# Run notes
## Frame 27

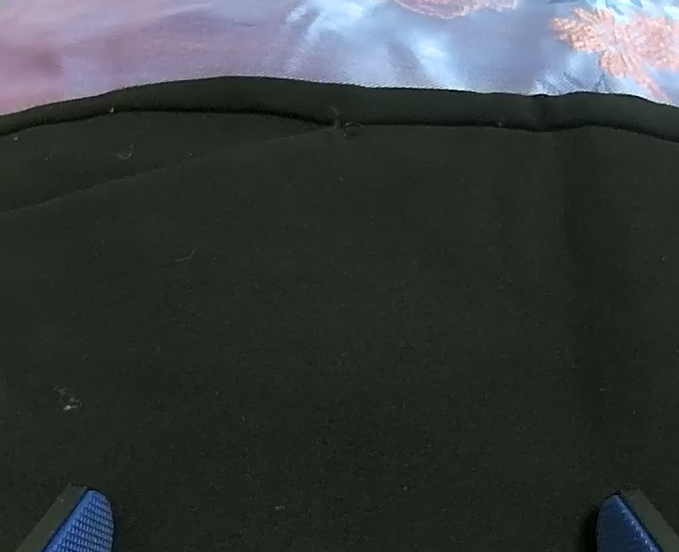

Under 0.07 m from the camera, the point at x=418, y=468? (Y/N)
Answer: N.
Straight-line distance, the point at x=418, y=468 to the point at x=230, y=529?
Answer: 0.036 m.
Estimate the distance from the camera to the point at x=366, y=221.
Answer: 0.137 m.
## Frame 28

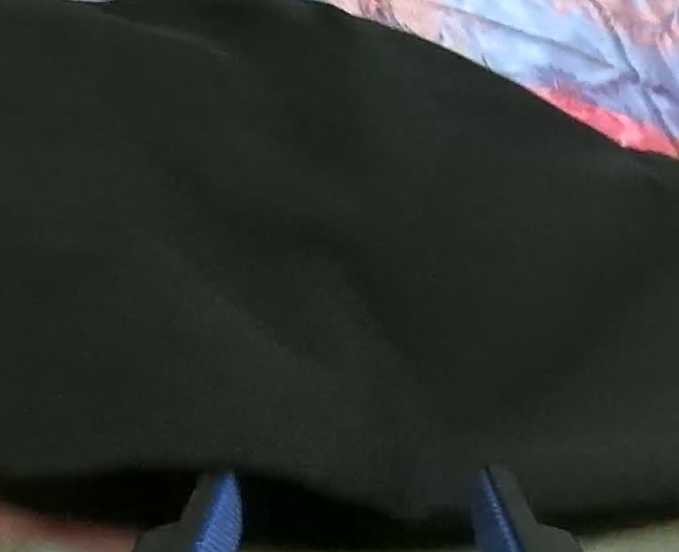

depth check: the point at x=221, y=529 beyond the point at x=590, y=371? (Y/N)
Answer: N.
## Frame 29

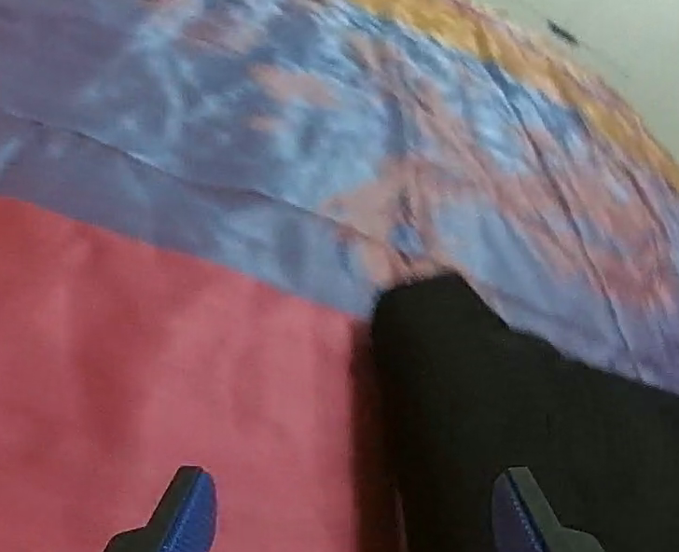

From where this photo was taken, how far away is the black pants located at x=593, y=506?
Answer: 0.203 m.
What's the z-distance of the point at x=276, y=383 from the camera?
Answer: 0.231 m.
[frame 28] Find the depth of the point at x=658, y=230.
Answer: 0.227 m.
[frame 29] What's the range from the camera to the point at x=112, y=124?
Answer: 0.312 m.
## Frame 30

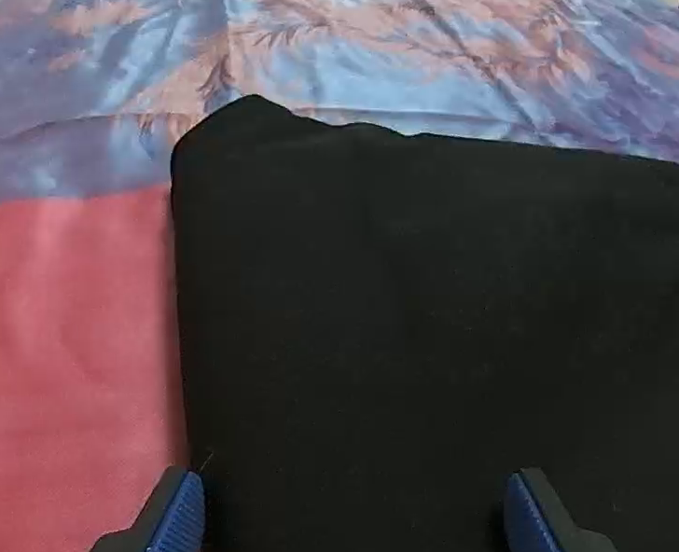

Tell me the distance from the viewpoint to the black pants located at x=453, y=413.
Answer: 0.137 m.
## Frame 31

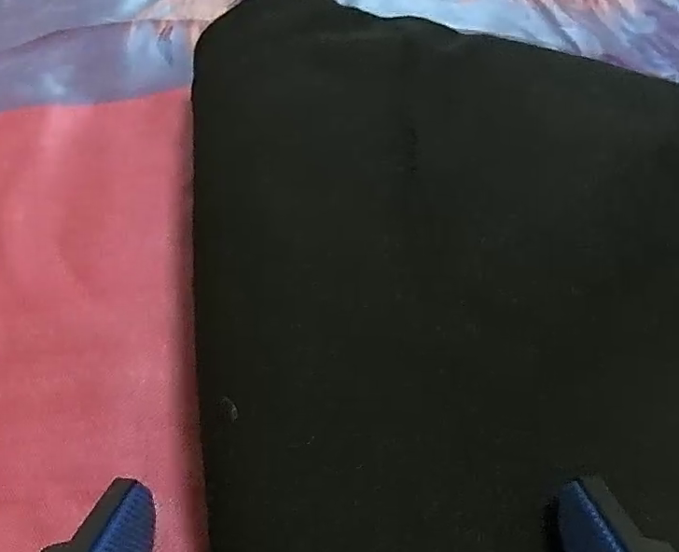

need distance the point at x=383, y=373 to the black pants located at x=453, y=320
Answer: 0.023 m.
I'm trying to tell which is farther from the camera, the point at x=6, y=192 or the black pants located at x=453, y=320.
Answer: The point at x=6, y=192.
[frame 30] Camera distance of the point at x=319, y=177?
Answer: 0.196 m.
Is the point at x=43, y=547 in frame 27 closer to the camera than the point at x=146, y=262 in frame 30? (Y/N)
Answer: Y.
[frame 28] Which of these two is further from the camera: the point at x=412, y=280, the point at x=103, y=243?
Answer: The point at x=412, y=280.
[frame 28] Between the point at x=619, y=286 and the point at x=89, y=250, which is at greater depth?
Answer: The point at x=619, y=286.
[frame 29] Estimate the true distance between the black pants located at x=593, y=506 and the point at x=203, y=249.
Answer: 0.211 m.
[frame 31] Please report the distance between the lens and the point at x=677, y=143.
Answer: 0.168 m.
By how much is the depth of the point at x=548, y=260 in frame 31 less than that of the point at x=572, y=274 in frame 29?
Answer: 0.300 m.
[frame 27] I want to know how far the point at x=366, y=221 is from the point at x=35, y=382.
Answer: 0.085 m.
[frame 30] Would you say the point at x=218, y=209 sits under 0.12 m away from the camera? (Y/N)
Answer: N.
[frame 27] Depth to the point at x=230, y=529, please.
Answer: 0.095 m.
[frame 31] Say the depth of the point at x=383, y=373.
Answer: 0.116 m.
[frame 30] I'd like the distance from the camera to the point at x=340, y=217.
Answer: 0.183 m.
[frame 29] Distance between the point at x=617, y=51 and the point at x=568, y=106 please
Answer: 1.619 m.
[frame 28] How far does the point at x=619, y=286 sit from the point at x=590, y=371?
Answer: 0.044 m.
